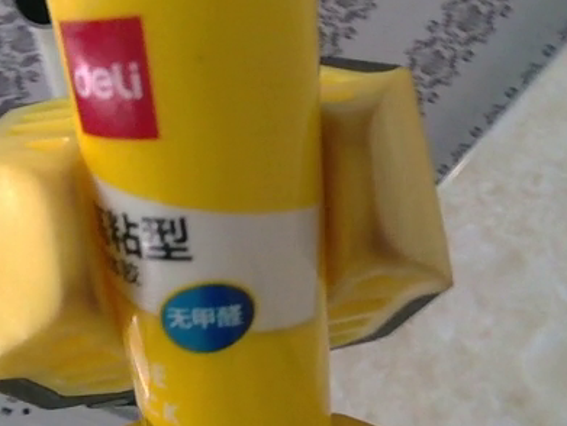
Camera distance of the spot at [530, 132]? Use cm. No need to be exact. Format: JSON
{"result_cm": 60}
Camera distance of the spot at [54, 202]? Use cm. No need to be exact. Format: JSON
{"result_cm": 5}
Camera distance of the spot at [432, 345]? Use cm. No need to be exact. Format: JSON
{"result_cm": 55}
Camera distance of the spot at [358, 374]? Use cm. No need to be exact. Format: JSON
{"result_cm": 61}
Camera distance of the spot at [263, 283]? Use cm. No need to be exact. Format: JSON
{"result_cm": 6}
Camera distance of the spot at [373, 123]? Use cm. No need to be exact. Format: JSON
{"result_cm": 6}
